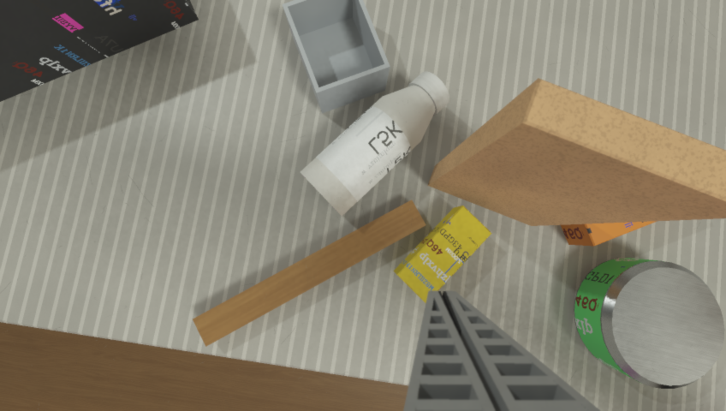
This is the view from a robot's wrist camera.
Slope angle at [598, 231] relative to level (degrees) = 0
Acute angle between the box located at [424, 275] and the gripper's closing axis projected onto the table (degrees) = 46
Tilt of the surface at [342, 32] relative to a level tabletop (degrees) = 0
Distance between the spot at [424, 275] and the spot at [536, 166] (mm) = 111
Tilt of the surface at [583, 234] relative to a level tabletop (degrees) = 89
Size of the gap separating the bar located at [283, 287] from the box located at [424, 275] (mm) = 8
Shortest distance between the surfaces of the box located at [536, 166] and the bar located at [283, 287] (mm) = 19
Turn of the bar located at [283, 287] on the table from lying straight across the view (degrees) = 29
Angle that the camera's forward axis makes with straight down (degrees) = 5
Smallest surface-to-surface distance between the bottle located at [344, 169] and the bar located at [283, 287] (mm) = 15
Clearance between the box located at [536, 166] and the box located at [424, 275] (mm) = 9
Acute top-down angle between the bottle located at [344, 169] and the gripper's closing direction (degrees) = 44
